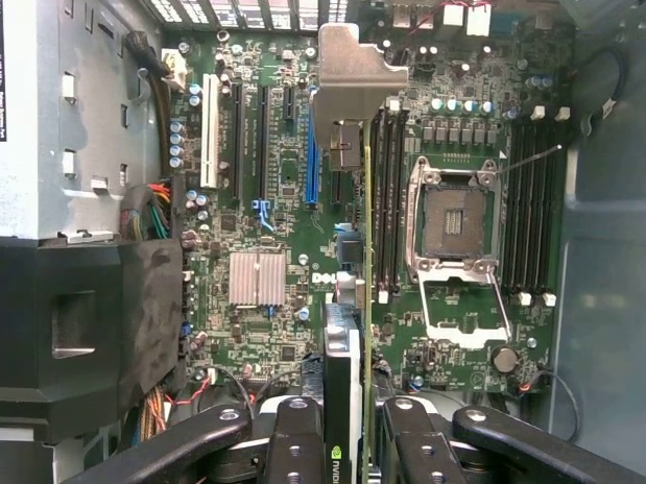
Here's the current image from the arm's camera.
Looking at this photo, what's the depth of the green board located at <232, 346>? Answer in a sentence.
That's 33.7 cm.
How far is the spot at <641, 35> from where the picture was taken? Tell me briefly.
Close to 26.3 cm.
Quick one: the spot at <293, 374> or the spot at <18, 77>, which is farther out from the camera? Answer in a sentence.
The spot at <293, 374> is the farther one.
Please report the distance between the lens and the spot at <262, 312>. Tell me briefly.
Roughly 33.6 cm.
need distance the spot at <240, 50> to the spot at <381, 202>
Tell me briefly.
Roughly 16.4 cm in a straight line.
